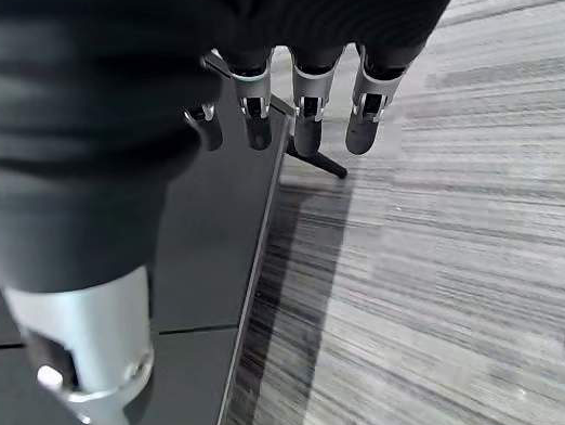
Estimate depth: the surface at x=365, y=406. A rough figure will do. I'd estimate 61 centimetres.
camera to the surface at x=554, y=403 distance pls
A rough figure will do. The camera is 45 centimetres from the surface at x=554, y=403.
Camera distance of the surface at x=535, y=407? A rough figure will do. The camera is 46 centimetres from the surface at x=535, y=407.
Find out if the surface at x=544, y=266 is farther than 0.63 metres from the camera No
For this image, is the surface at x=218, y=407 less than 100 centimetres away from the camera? Yes
